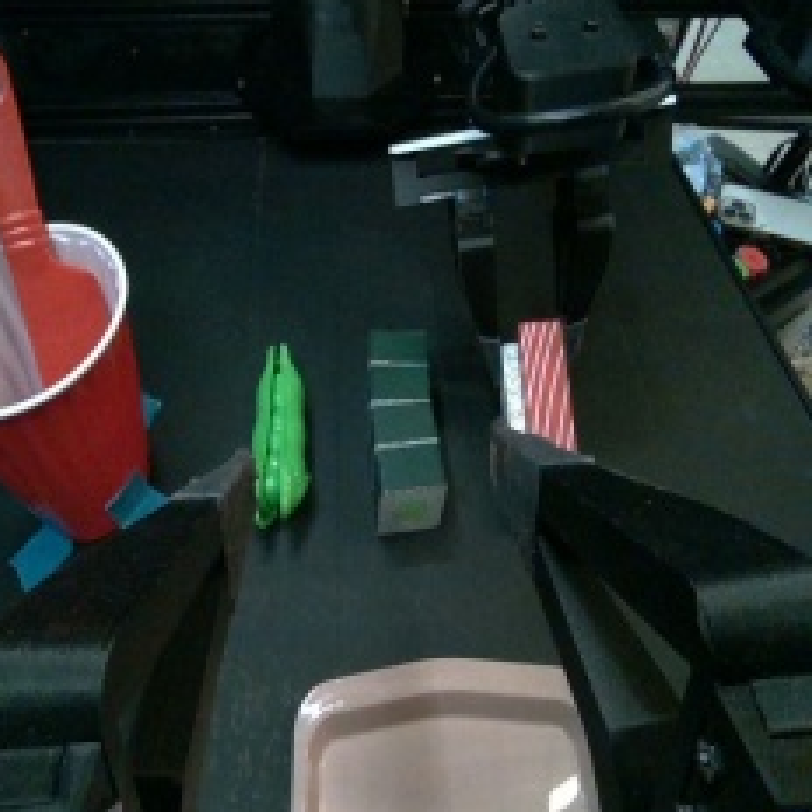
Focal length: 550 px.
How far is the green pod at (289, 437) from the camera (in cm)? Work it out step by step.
Physical span ≈ 3.3 cm
Endpoints: (253, 437), (309, 437)
Span in pixels = 309 - 253 = 56 px
Depth = focal length × physical span / span in pixels = 550 × 3.3 / 56 = 32.4 cm
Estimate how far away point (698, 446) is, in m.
0.354
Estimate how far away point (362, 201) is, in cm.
47.0
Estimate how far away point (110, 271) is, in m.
0.283
